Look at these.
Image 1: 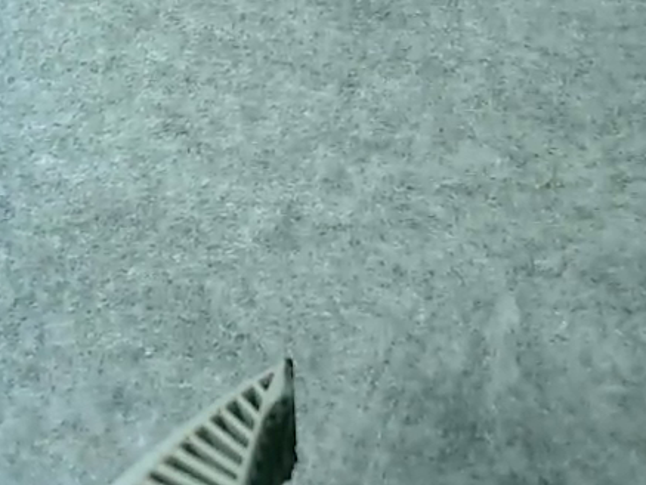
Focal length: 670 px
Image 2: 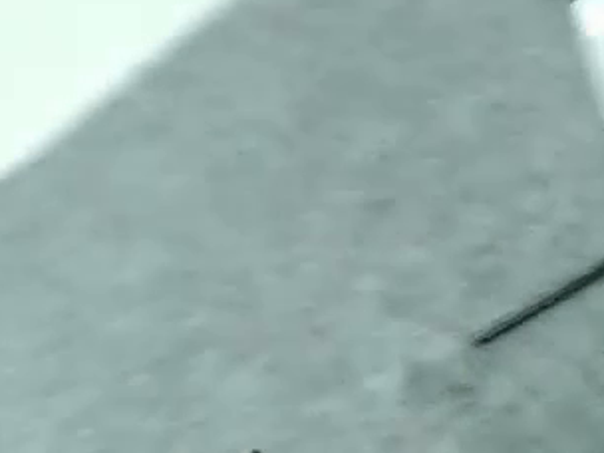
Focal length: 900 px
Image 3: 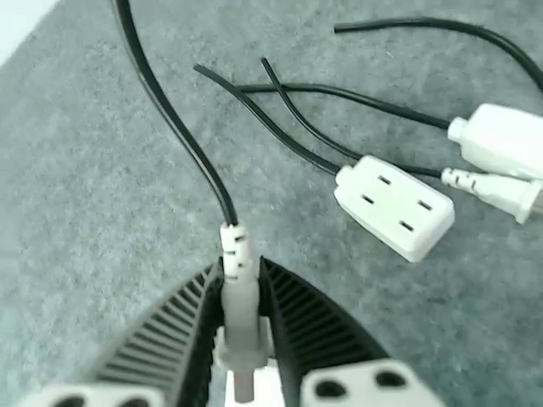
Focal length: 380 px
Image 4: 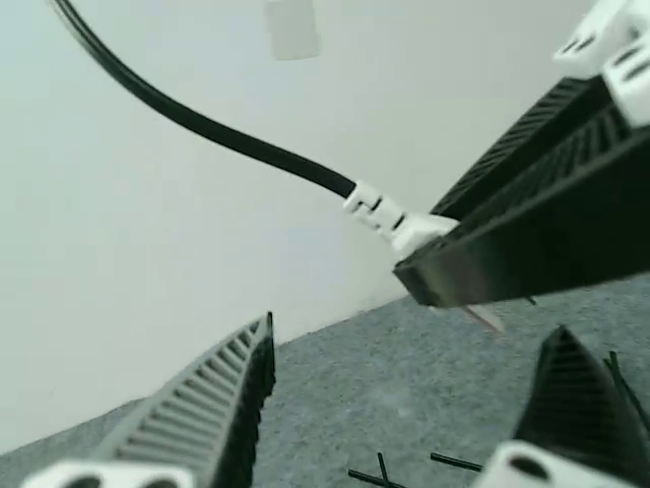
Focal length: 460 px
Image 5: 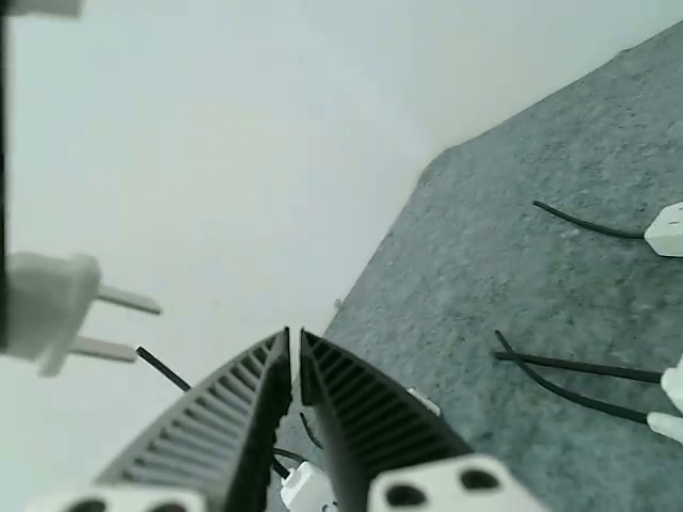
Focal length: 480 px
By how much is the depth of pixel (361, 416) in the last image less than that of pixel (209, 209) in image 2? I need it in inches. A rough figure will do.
12 inches

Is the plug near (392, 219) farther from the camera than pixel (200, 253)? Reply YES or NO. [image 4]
NO

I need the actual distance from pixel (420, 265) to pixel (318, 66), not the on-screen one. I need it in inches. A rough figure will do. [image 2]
5 inches

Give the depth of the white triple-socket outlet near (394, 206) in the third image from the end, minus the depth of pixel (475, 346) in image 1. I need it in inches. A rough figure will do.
-1 inch

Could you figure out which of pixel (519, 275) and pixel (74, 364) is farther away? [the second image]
Pixel (74, 364)

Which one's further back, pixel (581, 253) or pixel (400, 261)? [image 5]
Pixel (400, 261)

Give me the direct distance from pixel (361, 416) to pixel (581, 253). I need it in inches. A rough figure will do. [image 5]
12 inches

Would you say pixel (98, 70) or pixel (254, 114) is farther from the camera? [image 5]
Pixel (254, 114)

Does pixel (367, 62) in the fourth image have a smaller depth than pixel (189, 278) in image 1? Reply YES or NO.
NO

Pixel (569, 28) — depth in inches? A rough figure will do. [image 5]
22 inches

